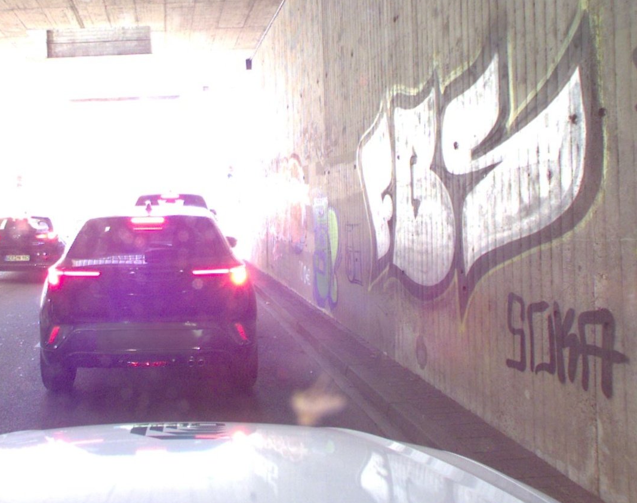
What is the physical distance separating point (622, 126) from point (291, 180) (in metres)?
6.85

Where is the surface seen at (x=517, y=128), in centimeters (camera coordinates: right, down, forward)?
(108, -72, 370)

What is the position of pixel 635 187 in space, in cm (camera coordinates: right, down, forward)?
(132, -30, 297)

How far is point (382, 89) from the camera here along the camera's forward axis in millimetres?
5647

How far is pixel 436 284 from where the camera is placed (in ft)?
15.9

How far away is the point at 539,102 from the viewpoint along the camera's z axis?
353 cm

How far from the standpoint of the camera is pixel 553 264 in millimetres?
3539

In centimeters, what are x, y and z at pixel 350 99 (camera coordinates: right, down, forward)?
(29, -166, 654)

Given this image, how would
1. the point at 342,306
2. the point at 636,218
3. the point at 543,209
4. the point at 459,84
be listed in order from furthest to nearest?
1. the point at 342,306
2. the point at 459,84
3. the point at 543,209
4. the point at 636,218

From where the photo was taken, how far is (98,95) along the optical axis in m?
15.7

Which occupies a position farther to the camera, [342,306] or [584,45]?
[342,306]

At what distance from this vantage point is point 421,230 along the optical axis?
5.03 meters

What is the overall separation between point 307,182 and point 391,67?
11.0 feet

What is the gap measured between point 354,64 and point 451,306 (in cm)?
300

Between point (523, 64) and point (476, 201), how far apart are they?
0.96 meters

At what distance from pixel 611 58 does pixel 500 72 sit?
842mm

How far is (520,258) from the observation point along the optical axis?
380 centimetres

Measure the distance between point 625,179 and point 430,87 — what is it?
6.70ft

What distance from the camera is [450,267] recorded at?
15.1ft

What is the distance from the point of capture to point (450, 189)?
451cm

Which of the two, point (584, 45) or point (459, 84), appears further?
point (459, 84)

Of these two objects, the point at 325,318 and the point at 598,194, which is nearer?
the point at 598,194

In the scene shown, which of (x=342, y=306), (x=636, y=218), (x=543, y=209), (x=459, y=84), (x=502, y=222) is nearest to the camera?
(x=636, y=218)
